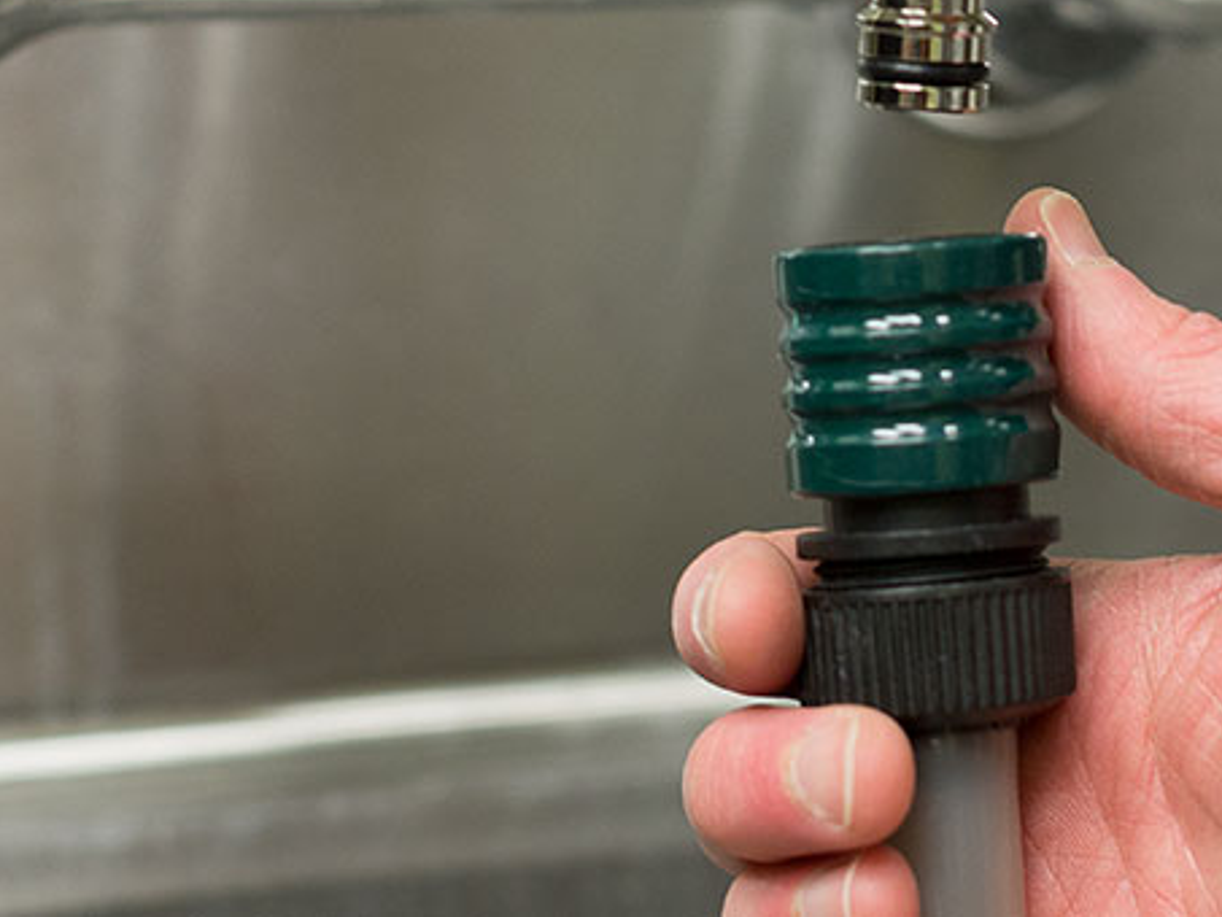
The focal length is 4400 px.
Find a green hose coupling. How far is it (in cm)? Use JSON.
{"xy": [929, 481], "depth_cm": 53.5}
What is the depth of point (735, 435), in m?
0.791
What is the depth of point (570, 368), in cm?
77.9
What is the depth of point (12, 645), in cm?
75.0
